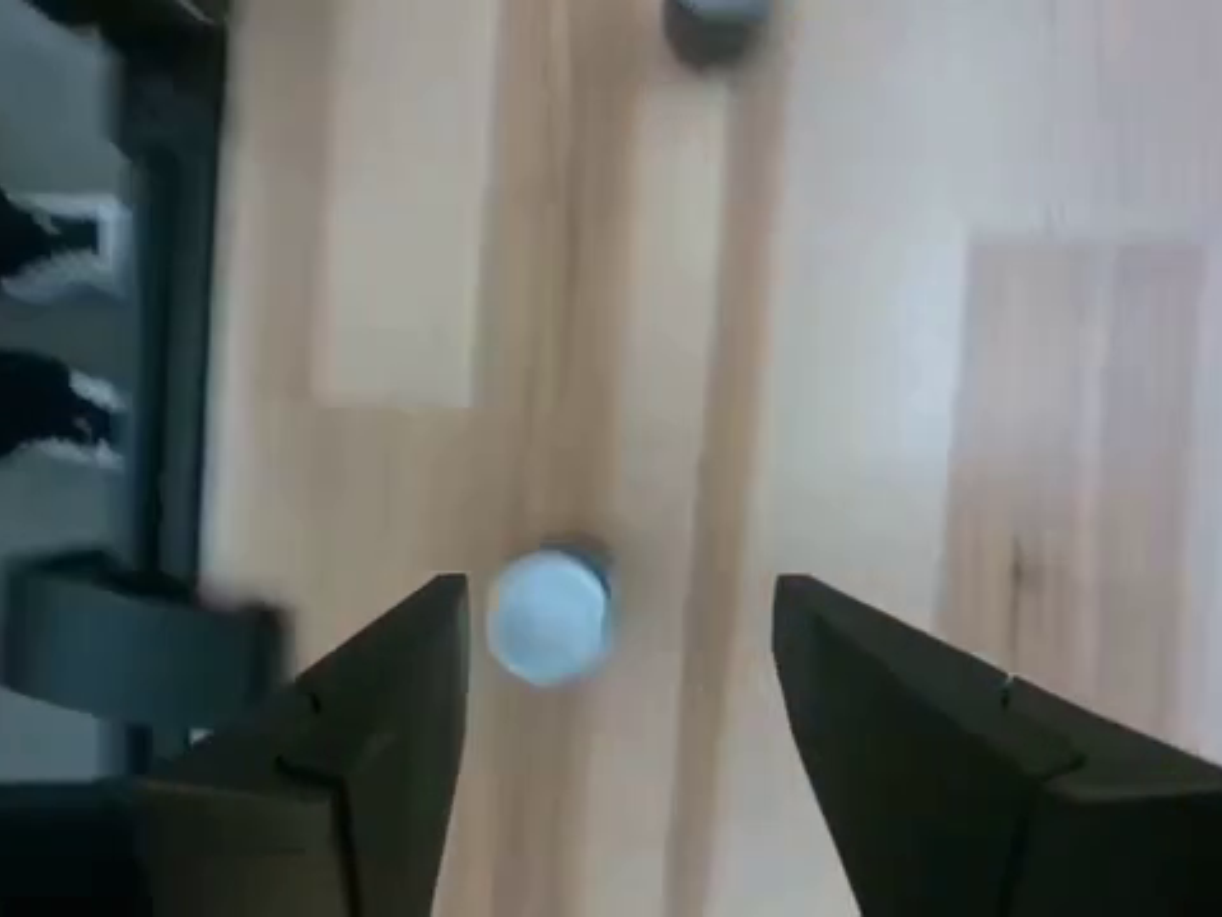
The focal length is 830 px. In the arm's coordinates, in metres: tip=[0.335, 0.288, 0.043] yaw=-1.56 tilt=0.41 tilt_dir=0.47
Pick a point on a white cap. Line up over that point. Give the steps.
White cap: at (546, 615)
Going straight down, the gripper lands at: (646, 565)
Offset right in the picture ≈ -0.011 m
Offset up in the picture ≈ -0.003 m
Picture right, in the arm's axes = (cos(yaw), sin(yaw)) = (cos(-1.56), sin(-1.56)) = (0.011, -1.000)
Picture up, in the arm's axes = (-sin(yaw), cos(yaw)) = (1.000, 0.011)
Move = offset right * picture right + offset up * picture up = -0.011 * (0.011, -1.000) + (-0.003) * (1.000, 0.011) = (-0.003, 0.011) m
Goal = tip + move = (0.335, 0.288) + (-0.003, 0.011) = (0.332, 0.299) m
Distance to move = sqrt((-0.003)^2 + 0.011^2) = 0.011 m
Lined up before moving (within 0.02 m)? 0.011 < 0.02, so yes
